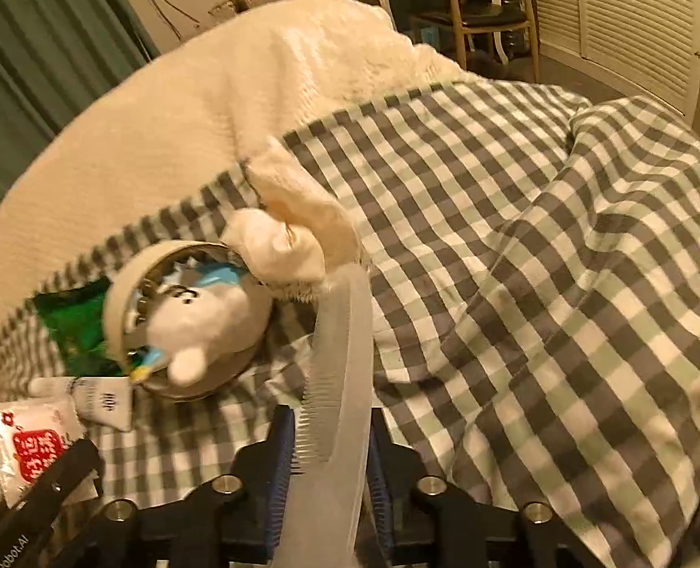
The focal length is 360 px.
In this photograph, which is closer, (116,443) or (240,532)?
(240,532)

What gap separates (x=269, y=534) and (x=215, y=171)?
267mm

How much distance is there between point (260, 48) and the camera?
1.066ft

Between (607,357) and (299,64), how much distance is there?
332 mm

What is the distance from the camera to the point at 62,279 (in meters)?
0.232

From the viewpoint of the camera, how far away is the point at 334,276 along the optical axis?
14.7cm

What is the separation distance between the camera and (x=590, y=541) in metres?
0.063

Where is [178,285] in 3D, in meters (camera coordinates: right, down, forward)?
(-0.073, -0.001, 0.141)

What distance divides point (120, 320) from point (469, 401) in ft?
0.476

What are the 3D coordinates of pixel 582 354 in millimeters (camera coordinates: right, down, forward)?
(74, 20, 93)

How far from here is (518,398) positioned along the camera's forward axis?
4.17 inches

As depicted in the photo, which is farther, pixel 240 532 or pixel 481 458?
pixel 481 458

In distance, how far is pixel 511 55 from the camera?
166.7 centimetres

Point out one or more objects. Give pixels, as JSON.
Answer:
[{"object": "comb", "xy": [329, 429]}]

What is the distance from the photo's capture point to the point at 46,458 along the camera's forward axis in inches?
4.14

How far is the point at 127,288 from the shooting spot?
0.419 feet

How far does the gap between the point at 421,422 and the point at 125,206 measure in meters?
0.290

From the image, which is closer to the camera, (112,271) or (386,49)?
(112,271)
